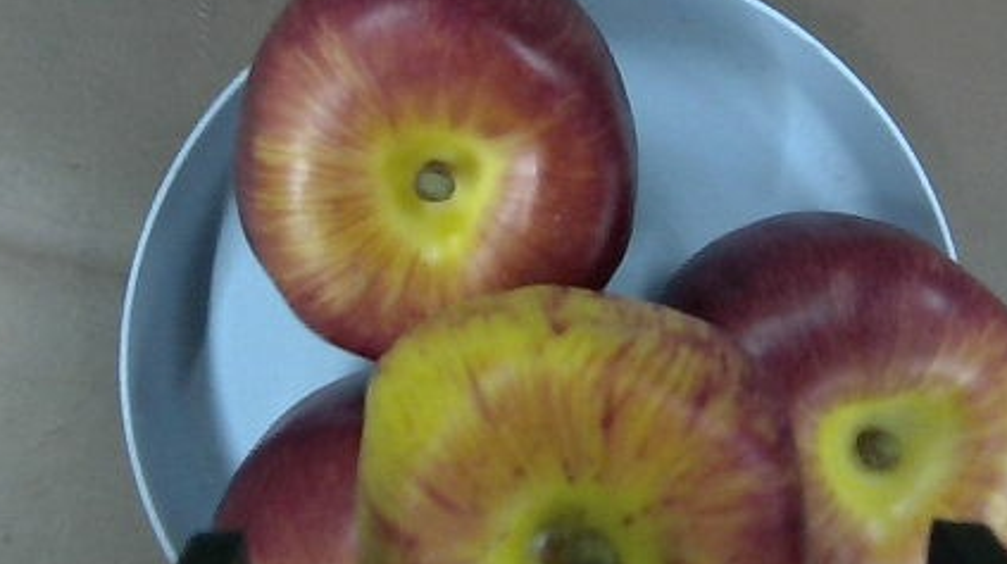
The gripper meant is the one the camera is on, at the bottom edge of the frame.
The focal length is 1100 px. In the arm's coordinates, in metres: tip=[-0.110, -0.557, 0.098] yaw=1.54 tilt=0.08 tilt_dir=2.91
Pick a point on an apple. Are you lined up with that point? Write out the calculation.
Apple: pixel (565, 510)
Where the gripper would land: (584, 558)
Error right in the image ≈ -0.005 m
Error up in the image ≈ 0.018 m
Image right, in the arm's axes = (cos(yaw), sin(yaw)) = (cos(1.54), sin(1.54)) = (0.031, 1.000)
Image up, in the arm's axes = (-sin(yaw), cos(yaw)) = (-1.000, 0.031)
Move = error right * image right + error up * image up = -0.005 * (0.031, 1.000) + 0.018 * (-1.000, 0.031) = (-0.018, -0.004) m
Target = tip + move = (-0.110, -0.557) + (-0.018, -0.004) = (-0.128, -0.561) m
Length of the move = sqrt((-0.018)^2 + (-0.004)^2) = 0.018 m
Lined up (within 0.02 m)? 0.018 < 0.02, so yes
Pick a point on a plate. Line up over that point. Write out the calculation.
Plate: pixel (755, 79)
Where the gripper would land: (584, 558)
Error right in the image ≈ 0.046 m
Error up in the image ≈ 0.073 m
Image right, in the arm's axes = (cos(yaw), sin(yaw)) = (cos(1.54), sin(1.54)) = (0.031, 1.000)
Image up, in the arm's axes = (-sin(yaw), cos(yaw)) = (-1.000, 0.031)
Move = error right * image right + error up * image up = 0.046 * (0.031, 1.000) + 0.073 * (-1.000, 0.031) = (-0.072, 0.048) m
Target = tip + move = (-0.110, -0.557) + (-0.072, 0.048) = (-0.182, -0.509) m
Length of the move = sqrt((-0.072)^2 + 0.048^2) = 0.087 m
Lined up before moving (within 0.02 m)? 0.087 >= 0.02, so no
